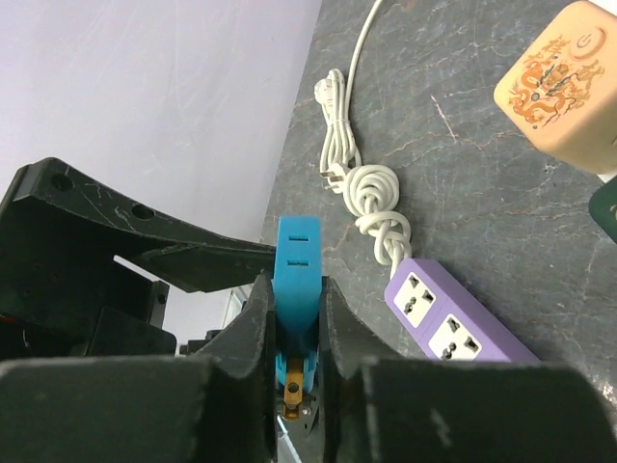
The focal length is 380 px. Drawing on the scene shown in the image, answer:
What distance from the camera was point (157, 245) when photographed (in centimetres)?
17.0

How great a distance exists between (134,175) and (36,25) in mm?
252

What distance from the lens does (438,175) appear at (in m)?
0.352

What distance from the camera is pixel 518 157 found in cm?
28.4

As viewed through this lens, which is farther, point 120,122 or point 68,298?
point 120,122

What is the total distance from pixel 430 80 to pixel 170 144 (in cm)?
47.6

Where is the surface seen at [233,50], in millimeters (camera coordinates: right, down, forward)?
(-131, -326, 674)

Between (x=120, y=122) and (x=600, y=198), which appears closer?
(x=600, y=198)

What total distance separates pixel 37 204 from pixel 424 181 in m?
0.314

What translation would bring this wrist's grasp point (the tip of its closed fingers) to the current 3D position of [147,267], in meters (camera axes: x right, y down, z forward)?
(-0.078, -0.003, 0.039)

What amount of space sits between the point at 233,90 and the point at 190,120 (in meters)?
0.097

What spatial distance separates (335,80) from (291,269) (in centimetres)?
43.2

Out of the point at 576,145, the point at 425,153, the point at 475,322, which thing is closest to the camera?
the point at 576,145

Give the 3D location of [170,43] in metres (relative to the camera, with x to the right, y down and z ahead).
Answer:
(-0.230, -0.317, 0.629)

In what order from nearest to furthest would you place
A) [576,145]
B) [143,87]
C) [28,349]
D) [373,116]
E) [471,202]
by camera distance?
1. [28,349]
2. [576,145]
3. [471,202]
4. [373,116]
5. [143,87]

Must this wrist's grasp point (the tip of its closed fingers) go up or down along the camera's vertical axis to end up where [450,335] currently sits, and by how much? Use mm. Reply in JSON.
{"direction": "down", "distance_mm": 54}

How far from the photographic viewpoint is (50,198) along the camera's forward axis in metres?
0.145

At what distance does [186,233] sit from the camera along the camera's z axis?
6.75 inches

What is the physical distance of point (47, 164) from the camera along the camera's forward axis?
148 mm

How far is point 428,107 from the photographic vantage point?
376 mm

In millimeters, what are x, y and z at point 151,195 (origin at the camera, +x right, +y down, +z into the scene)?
(-284, -68, 688)

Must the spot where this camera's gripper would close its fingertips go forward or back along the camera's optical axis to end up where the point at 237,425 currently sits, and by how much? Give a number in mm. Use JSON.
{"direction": "back", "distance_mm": 96}

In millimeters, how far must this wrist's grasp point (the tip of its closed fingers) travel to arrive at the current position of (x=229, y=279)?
61

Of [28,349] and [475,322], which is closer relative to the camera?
[28,349]

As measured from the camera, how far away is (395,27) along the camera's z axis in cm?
44.3

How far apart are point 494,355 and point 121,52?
66.8 cm

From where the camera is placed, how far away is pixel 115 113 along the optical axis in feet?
2.057
